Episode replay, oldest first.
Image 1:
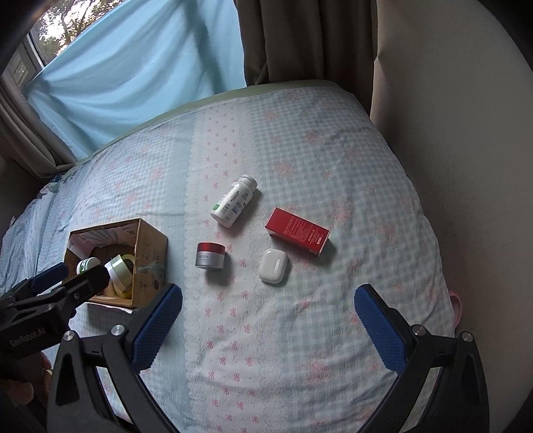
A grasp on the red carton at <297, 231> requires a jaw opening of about 2 in.
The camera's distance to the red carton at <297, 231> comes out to 13 in.
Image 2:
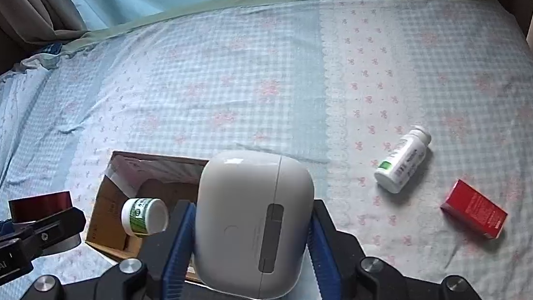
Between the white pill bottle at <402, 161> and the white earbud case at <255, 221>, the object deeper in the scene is the white pill bottle.
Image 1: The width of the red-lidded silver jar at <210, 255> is 2 in.
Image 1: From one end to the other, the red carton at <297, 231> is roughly 4 in.
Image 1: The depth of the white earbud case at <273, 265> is 13 in.
